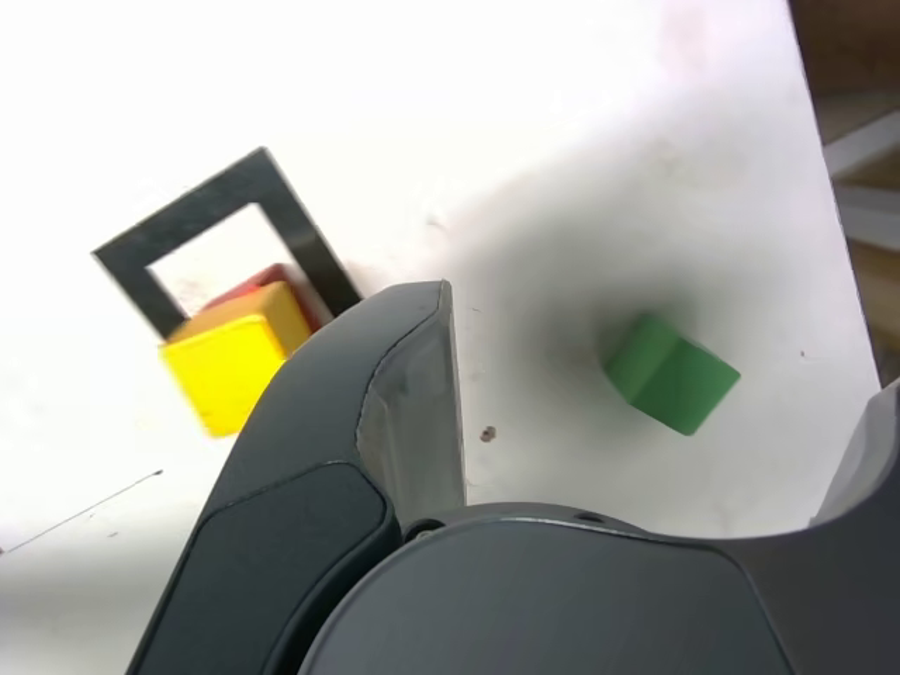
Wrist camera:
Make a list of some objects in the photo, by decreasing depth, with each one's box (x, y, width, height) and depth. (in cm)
- red block: [202, 263, 121, 70], 26.2 cm
- green cube: [605, 315, 135, 121], 25.7 cm
- black square frame: [93, 148, 268, 191], 24.8 cm
- yellow cube: [160, 283, 151, 153], 19.6 cm

